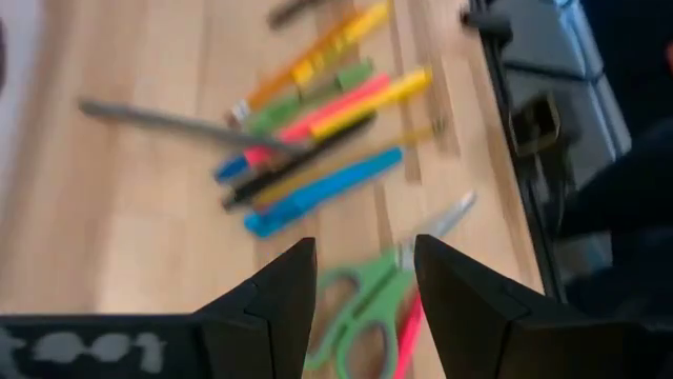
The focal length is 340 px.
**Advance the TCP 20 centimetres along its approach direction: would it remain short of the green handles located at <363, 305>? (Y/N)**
N

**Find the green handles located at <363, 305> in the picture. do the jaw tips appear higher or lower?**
higher

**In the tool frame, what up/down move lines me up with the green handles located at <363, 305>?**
9.5 centimetres down

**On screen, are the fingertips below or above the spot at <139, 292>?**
above

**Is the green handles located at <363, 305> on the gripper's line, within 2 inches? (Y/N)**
N

